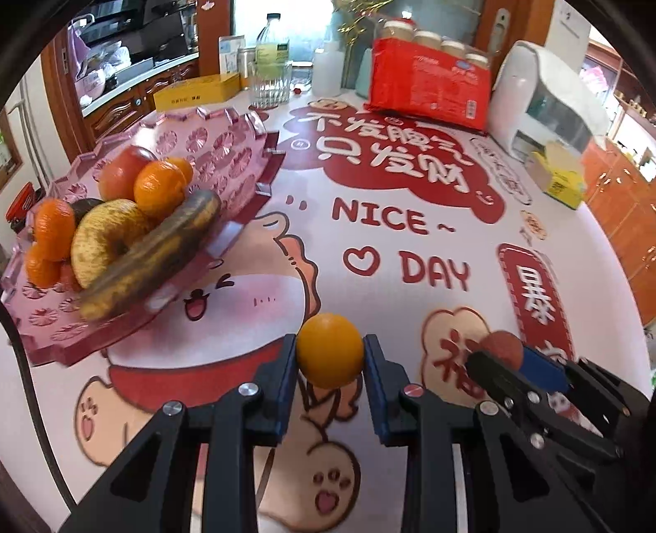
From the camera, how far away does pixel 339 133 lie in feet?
1.090

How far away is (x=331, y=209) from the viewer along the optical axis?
23.1cm

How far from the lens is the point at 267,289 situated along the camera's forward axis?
0.576 ft

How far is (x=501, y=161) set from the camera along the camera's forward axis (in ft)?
1.275

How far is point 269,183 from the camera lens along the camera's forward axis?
138mm

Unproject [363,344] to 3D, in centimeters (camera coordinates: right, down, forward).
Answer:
(1.7, 3.6, 11.3)

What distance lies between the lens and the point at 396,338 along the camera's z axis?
163mm

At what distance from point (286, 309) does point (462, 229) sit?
0.644 feet

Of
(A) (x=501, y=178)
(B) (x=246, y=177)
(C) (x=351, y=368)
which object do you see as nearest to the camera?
(C) (x=351, y=368)

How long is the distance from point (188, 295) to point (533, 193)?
0.536 m

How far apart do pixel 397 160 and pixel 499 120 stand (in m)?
0.373

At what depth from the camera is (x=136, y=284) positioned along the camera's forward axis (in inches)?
4.15

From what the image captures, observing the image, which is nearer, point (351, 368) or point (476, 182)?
point (351, 368)

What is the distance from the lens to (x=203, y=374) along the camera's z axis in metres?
0.135

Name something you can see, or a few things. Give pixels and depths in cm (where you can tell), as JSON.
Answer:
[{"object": "shared tablecloth", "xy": [410, 172], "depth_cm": 29.0}, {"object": "table", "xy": [472, 229], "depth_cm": 24.2}, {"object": "window", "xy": [283, 14]}]

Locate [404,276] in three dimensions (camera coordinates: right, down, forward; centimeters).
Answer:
(6.1, 0.7, 19.5)

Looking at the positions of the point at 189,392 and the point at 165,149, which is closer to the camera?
the point at 189,392

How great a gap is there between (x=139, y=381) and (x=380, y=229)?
22.7 cm
